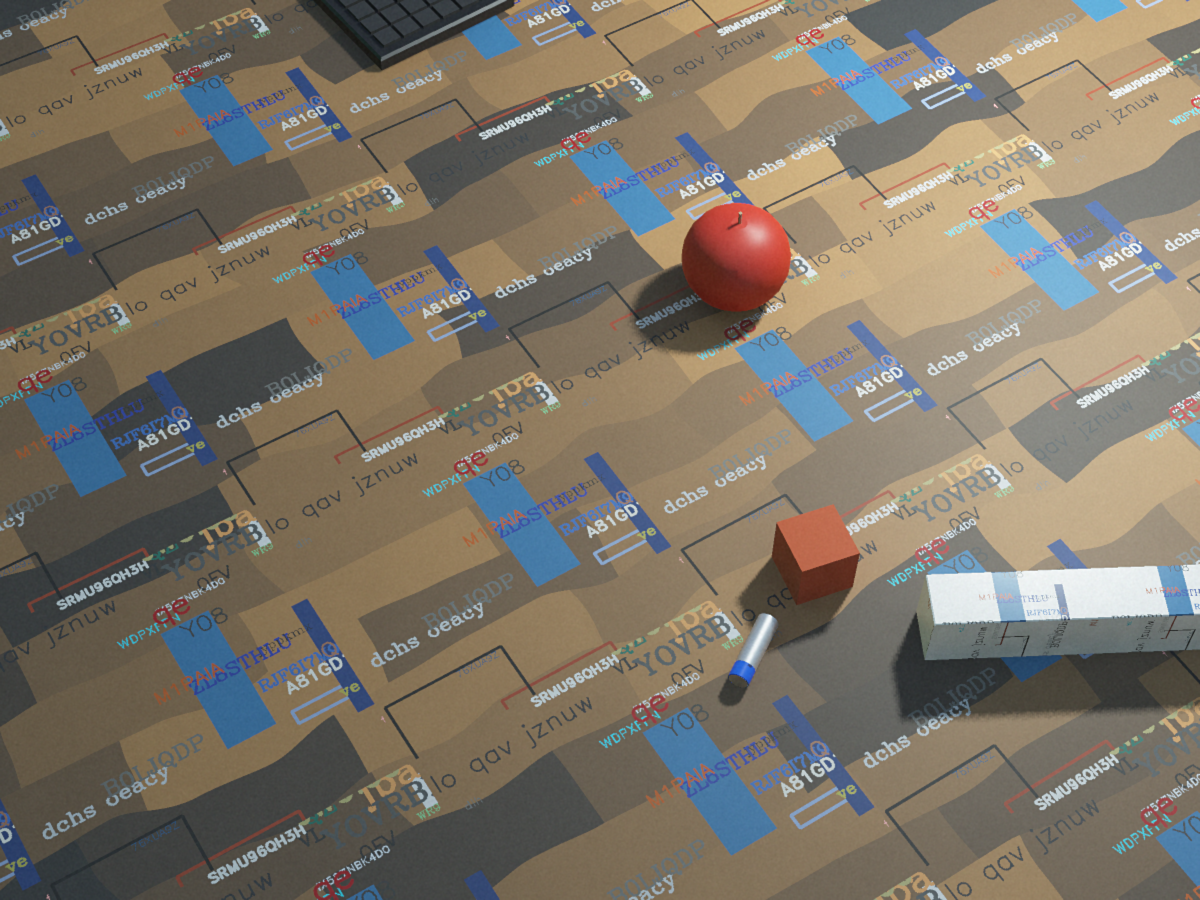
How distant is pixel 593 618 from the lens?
4.257 ft

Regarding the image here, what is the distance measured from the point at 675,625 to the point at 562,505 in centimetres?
12.0

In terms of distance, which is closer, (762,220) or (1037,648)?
(1037,648)

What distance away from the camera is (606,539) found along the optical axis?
1.33m

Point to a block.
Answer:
(815,554)

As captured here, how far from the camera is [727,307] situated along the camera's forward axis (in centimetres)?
142.5

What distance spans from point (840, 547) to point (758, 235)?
0.25 meters

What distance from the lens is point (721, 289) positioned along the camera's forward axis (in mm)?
1408

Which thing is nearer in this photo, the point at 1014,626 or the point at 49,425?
the point at 1014,626

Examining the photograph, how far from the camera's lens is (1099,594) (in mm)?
1260

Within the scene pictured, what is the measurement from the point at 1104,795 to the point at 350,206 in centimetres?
69.8

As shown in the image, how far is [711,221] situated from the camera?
4.634 feet

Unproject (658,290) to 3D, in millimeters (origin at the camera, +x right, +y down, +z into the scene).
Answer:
(43, -117, 1464)

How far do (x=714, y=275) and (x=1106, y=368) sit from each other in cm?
28.9

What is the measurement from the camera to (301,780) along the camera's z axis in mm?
1227

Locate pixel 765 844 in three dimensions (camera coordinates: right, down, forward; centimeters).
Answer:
(10.0, 23.8, 120.5)

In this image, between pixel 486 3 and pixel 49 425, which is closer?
pixel 49 425

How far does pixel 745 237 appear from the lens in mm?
1400
